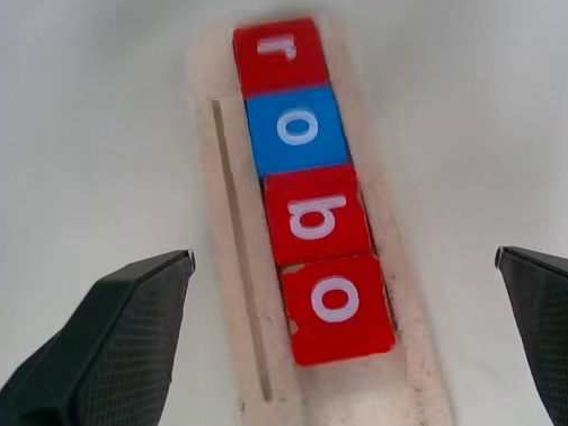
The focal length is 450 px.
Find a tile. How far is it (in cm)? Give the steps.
Pixel: (336, 300)
Edge pixels: (288, 318), (386, 300)
Size in the image = sqrt((386 - 288)**2 + (318 - 300)**2) = 100 px
Actual size ~ 2.9 cm
Depth = focal length * actual size / size in the image = 450 * 2.9 / 100 = 13.1 cm
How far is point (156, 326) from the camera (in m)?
0.080
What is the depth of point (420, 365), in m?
0.133
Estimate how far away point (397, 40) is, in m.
0.173
